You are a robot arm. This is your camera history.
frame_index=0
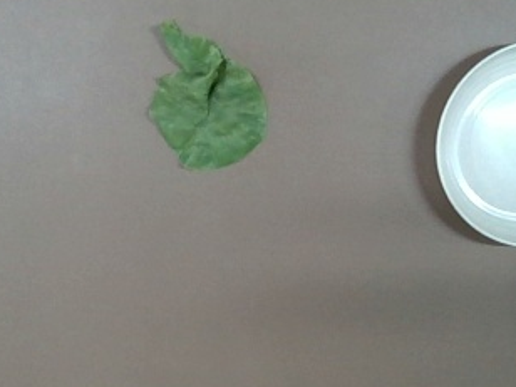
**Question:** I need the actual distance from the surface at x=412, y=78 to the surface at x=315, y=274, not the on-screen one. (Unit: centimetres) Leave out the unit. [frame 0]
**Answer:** 21.4

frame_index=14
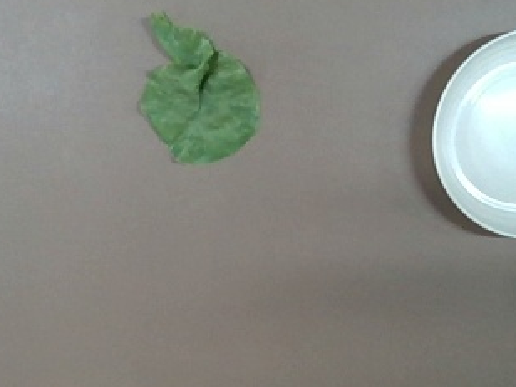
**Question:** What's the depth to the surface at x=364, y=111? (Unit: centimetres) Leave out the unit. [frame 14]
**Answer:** 63.4

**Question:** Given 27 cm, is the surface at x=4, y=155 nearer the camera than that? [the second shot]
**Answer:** No.

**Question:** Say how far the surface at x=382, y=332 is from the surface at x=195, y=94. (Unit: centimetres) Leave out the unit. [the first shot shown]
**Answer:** 30.4

